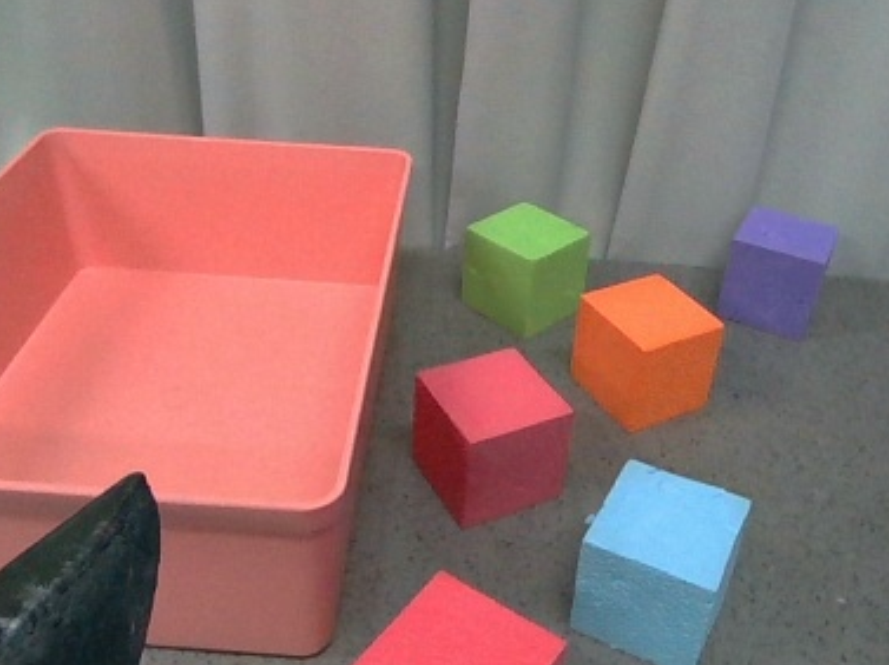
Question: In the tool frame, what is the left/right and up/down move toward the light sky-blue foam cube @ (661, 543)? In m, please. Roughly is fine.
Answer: 0.08 meters to the right, 0.21 meters down

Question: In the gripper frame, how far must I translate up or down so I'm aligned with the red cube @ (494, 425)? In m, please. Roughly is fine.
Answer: 0.20 meters down

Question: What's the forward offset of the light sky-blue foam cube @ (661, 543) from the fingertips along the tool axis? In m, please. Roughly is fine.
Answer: 0.22 meters

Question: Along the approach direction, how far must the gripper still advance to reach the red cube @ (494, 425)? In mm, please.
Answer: 296 millimeters

